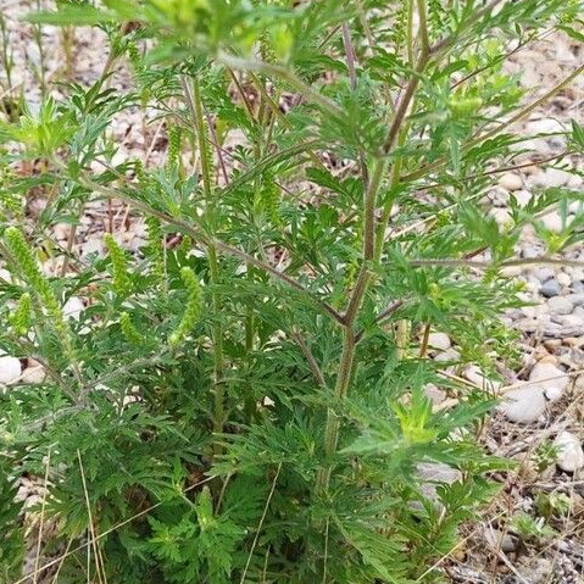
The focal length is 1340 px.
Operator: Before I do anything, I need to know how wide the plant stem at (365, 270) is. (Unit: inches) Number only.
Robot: 0.3
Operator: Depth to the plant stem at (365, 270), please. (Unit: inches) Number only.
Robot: 33.1
